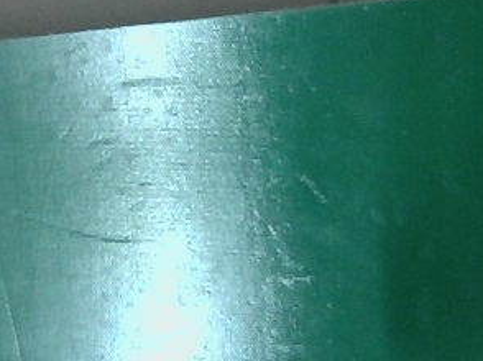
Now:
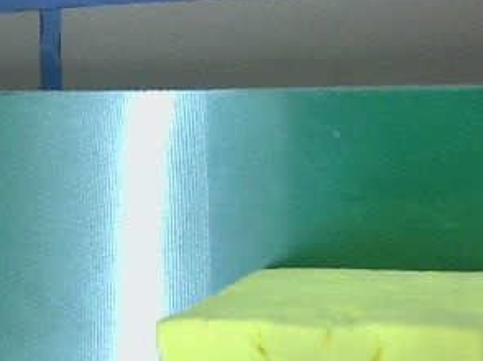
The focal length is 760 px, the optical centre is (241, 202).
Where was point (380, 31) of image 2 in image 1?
out of view
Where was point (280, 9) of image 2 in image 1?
out of view
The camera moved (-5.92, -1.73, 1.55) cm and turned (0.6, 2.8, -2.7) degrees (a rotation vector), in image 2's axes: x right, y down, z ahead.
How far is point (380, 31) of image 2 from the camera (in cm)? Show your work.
In image 1: out of view, so can't triangulate
Estimated depth ≈ 24.8 cm
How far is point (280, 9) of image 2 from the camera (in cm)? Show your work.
In image 1: out of view, so can't triangulate
Estimated depth ≈ 26.0 cm
